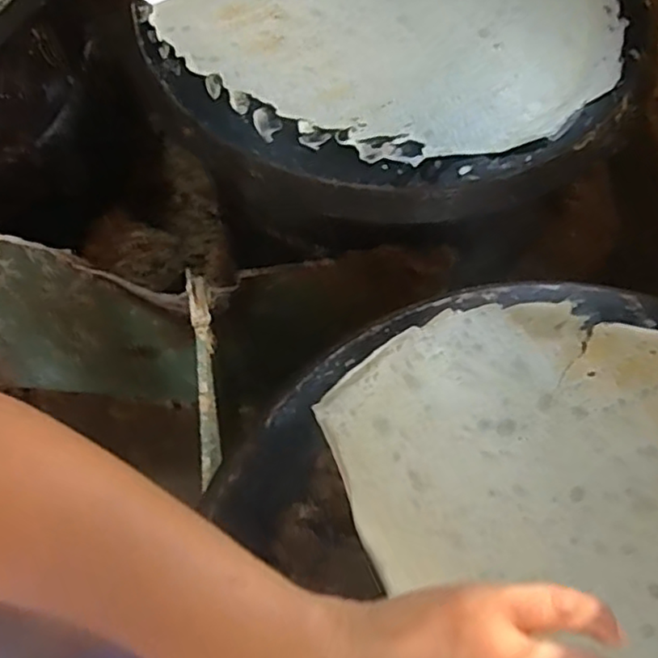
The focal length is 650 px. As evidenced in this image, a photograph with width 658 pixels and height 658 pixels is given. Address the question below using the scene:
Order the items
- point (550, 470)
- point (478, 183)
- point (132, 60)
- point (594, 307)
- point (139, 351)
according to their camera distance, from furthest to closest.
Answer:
point (132, 60)
point (139, 351)
point (478, 183)
point (594, 307)
point (550, 470)

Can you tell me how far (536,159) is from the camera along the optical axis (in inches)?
25.94

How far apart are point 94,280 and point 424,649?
2.615 ft

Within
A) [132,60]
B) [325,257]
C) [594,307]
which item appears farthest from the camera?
[132,60]

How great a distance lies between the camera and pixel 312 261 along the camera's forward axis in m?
0.83

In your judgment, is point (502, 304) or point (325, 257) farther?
point (325, 257)

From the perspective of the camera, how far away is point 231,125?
2.239 feet

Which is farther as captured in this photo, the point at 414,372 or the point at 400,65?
the point at 400,65

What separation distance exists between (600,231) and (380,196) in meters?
0.61

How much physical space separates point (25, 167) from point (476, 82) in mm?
687

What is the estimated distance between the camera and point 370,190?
0.65 metres

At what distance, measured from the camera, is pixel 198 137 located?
0.69m

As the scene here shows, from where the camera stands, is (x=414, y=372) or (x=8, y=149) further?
(x=8, y=149)

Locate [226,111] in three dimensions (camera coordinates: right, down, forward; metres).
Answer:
(-0.109, -0.234, 0.691)

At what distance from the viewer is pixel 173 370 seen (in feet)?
4.12

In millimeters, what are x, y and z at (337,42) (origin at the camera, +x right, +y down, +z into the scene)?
(9, -315, 698)

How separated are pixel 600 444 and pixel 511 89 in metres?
0.39

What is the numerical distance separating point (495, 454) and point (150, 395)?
903mm

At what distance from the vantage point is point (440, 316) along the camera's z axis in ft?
1.93

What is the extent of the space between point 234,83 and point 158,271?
52.5 cm

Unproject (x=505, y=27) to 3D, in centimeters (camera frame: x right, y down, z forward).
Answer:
(20.1, -34.4, 71.4)

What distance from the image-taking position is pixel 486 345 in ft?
1.89

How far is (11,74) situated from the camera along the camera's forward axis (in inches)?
33.72
